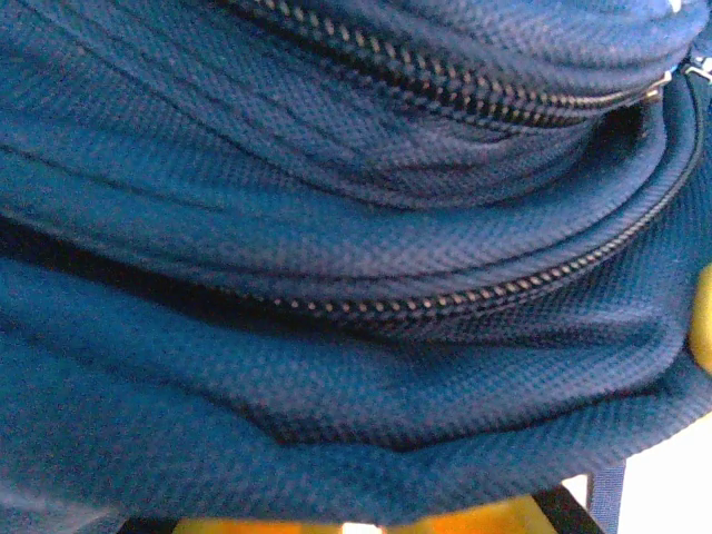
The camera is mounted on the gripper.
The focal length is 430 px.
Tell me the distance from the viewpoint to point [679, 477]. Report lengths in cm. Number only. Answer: 26.6
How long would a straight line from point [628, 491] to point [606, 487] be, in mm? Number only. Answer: 24
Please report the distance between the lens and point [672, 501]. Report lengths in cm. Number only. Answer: 26.0
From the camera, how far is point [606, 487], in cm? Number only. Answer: 23.3
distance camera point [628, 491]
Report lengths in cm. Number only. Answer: 24.5
